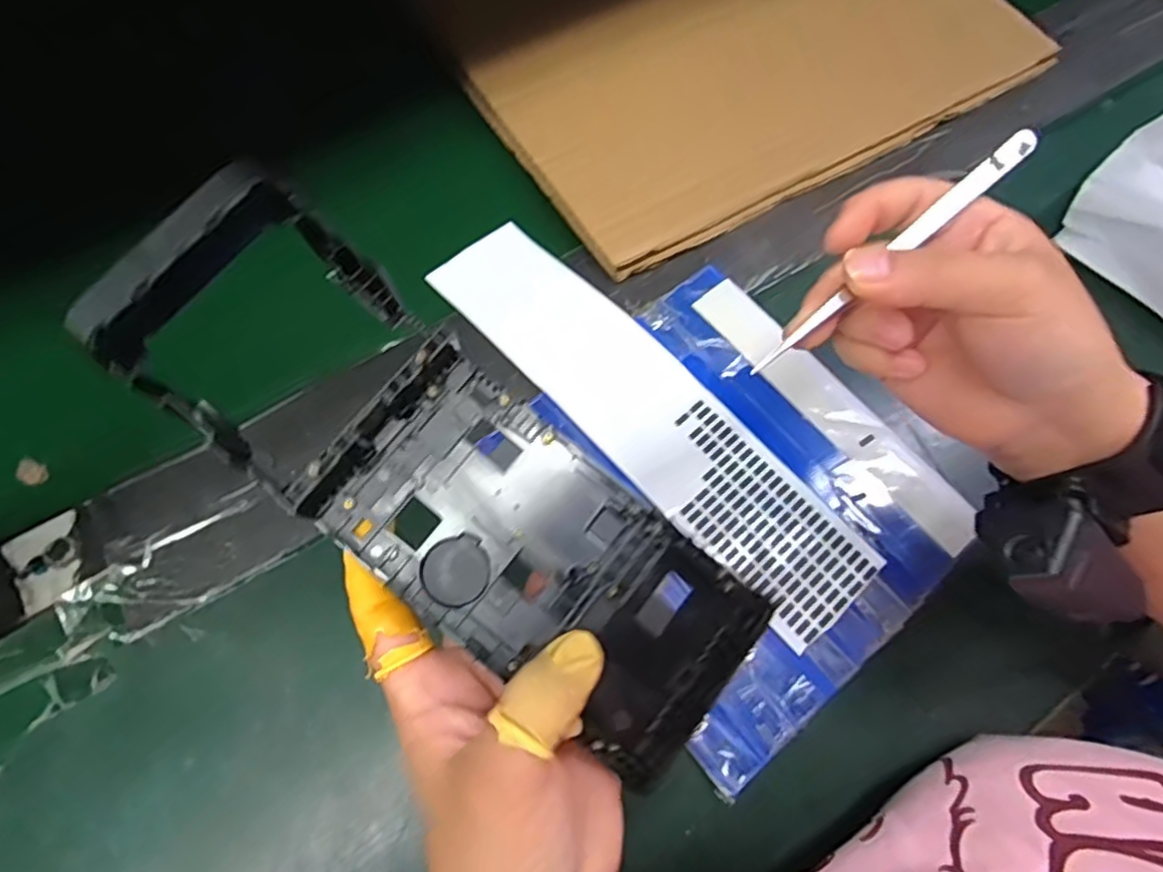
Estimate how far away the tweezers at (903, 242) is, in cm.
23.6
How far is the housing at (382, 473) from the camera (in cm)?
21.1
